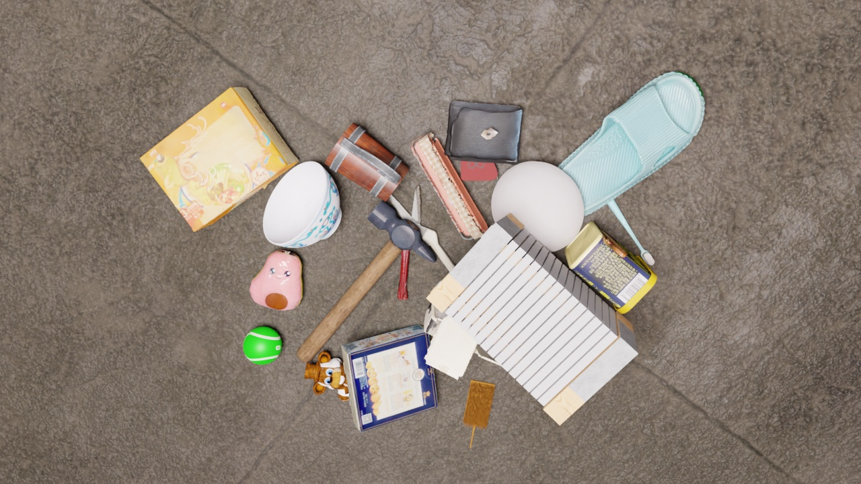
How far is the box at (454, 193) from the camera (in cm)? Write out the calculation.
Edges: (420, 137), (478, 238)
True span parallel to the image plane: about 18.5 cm
Apparent span = sqrt((478 - 420)^2 + (238 - 137)^2) = 116 px
Focal length: about 620 px
Distance = focal length * true span / apparent span = 620 * 18.5 / 116 = 98.9 cm
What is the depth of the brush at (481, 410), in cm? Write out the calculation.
Edges: (481, 381), (469, 448)
True span parallel to the image plane: about 11.9 cm
Apparent span = sqrt((481 - 469)^2 + (448 - 381)^2) = 68 px
Distance = focal length * true span / apparent span = 620 * 11.9 / 68 = 108.5 cm
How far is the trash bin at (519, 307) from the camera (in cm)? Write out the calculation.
Edges: (458, 262), (598, 391)
True span parallel to the image plane: about 27.1 cm
Apparent span = sqrt((598 - 458)^2 + (391 - 262)^2) = 190 px
Distance = focal length * true span / apparent span = 620 * 27.1 / 190 = 88.4 cm
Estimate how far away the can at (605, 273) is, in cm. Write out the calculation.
Edges: (576, 236), (643, 296)
True span parallel to the image plane: about 13.7 cm
Apparent span = sqrt((643 - 576)^2 + (296 - 236)^2) = 90 px
Distance = focal length * true span / apparent span = 620 * 13.7 / 90 = 94.4 cm
